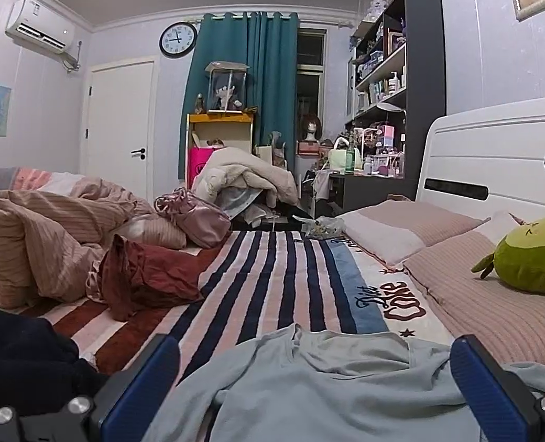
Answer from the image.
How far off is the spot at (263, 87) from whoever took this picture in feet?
Approx. 9.8 feet
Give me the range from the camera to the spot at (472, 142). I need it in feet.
Approx. 3.7 feet
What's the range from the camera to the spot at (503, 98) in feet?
Approx. 3.4 feet
